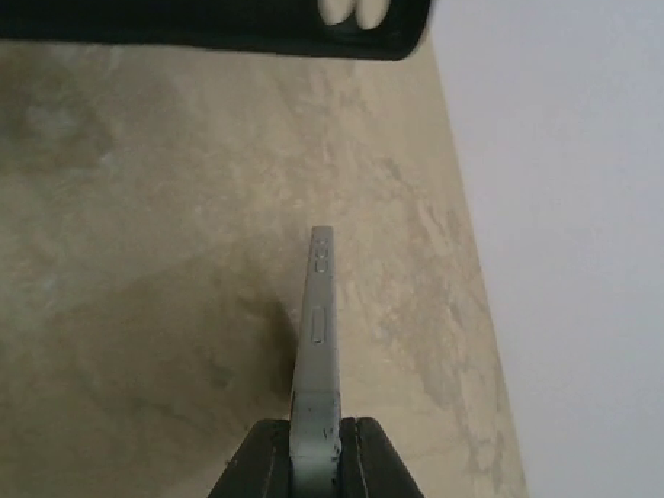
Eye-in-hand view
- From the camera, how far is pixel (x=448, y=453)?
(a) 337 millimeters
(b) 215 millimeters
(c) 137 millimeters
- (a) 337 millimeters
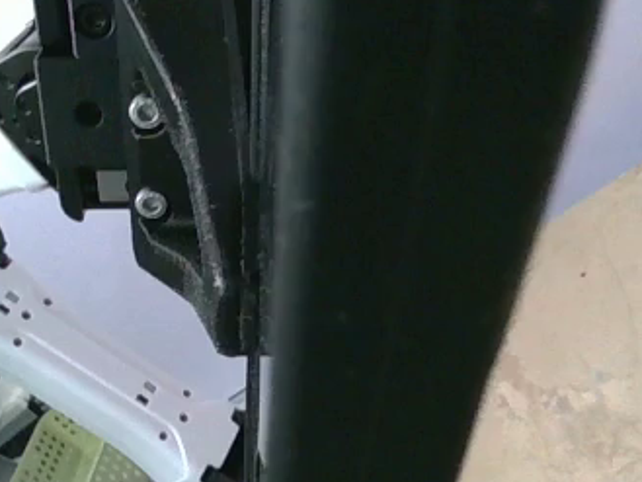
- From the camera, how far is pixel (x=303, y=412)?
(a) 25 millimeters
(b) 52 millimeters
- (b) 52 millimeters
